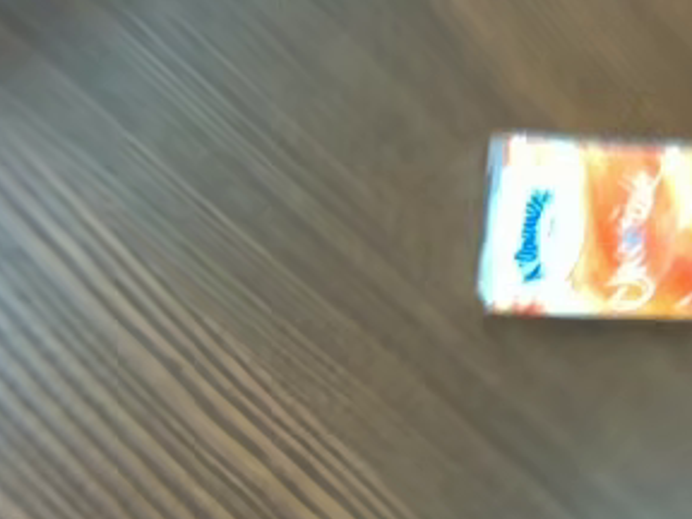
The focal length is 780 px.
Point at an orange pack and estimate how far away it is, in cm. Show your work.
Location: (609, 207)
Endpoints: (603, 315), (614, 142)
Span in the image = sqrt((614 - 603)**2 + (315 - 142)**2) = 173 px
Physical span ~ 5.1 cm
Distance = focal length * physical span / span in the image = 780 * 5.1 / 173 = 23.0 cm
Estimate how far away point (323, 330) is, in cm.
25.3
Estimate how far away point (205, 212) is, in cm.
24.3
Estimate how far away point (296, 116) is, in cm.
24.3
